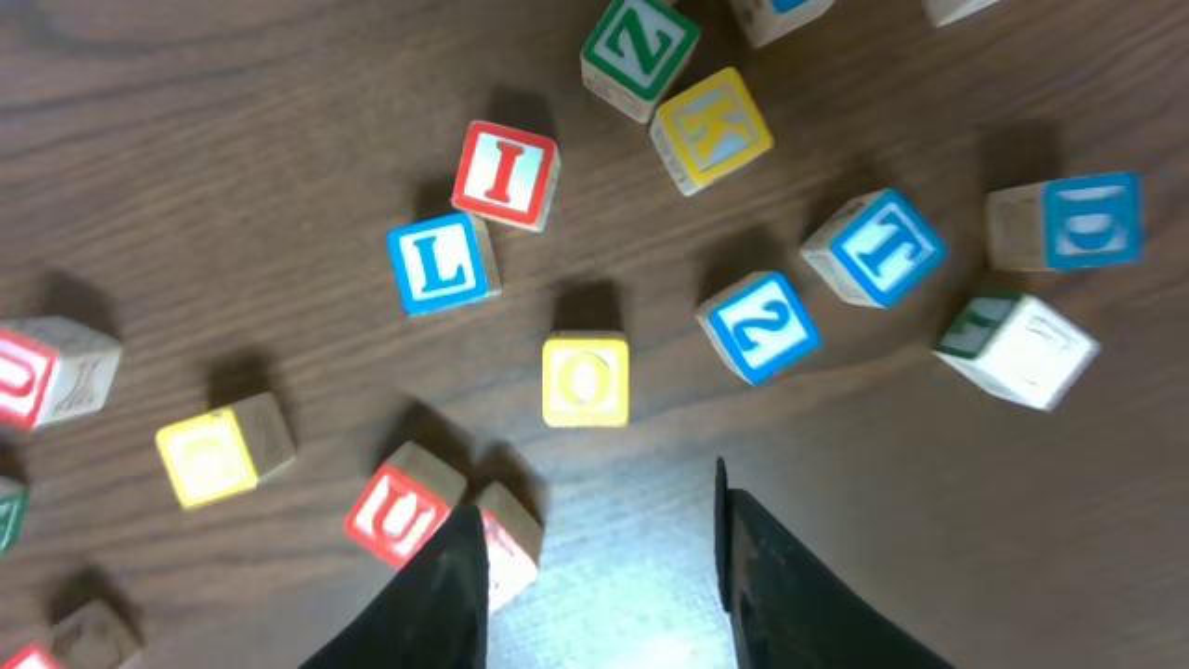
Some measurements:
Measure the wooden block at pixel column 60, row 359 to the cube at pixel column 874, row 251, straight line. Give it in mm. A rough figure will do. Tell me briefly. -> approx 288 millimetres
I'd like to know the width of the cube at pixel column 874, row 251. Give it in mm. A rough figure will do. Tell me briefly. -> Probably around 38 millimetres.
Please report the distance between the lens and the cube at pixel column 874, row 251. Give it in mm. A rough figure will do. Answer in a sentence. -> The camera is 202 millimetres from the cube at pixel column 874, row 251.
